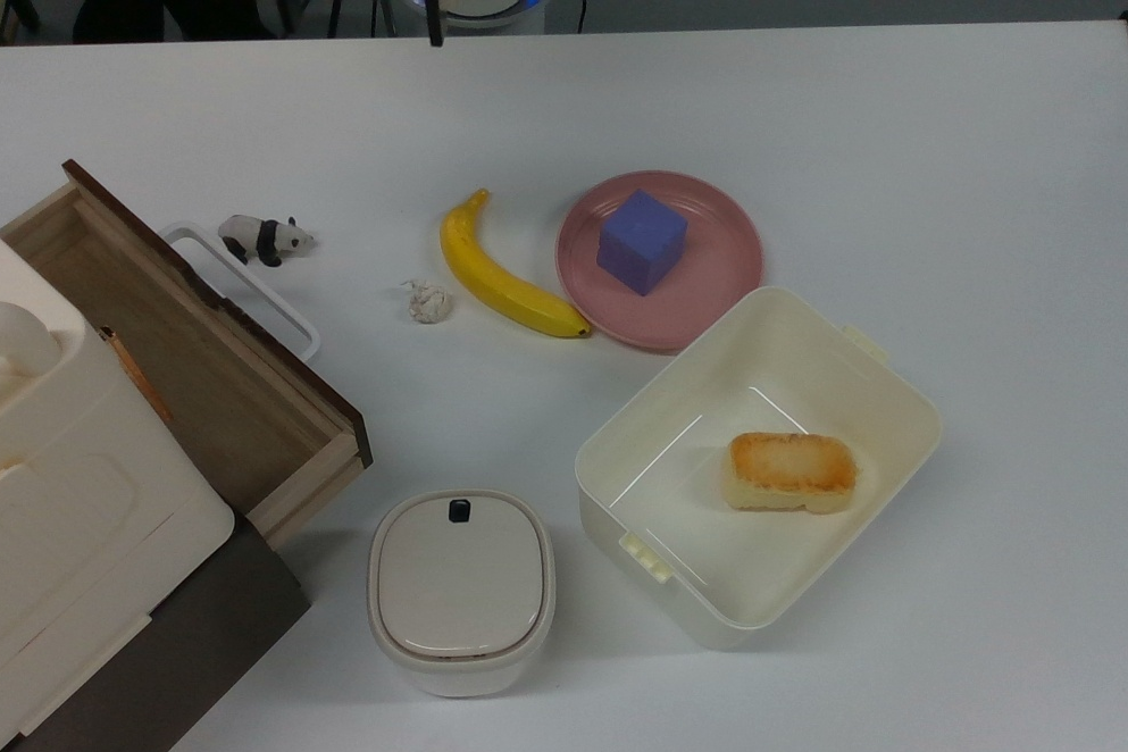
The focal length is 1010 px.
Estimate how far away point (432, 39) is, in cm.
61.6
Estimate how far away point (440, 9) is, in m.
0.60
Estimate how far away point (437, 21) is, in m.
0.61
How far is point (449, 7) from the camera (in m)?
0.60
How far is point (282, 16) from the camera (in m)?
0.61
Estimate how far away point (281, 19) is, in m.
0.62
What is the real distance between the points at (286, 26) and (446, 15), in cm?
10.1
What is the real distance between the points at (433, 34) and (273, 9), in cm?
9.9
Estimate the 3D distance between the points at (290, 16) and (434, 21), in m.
0.09
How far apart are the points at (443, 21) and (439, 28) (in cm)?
0.7
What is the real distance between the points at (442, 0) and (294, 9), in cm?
10.2
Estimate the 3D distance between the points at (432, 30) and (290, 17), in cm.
9.0
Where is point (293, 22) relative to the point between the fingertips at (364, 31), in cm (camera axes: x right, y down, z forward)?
-4.3, -0.5, -0.2
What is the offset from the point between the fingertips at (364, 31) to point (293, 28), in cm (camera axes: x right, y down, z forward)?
-4.4, -0.1, -0.1
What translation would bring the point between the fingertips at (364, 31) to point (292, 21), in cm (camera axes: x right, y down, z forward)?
-4.3, -0.4, -0.6
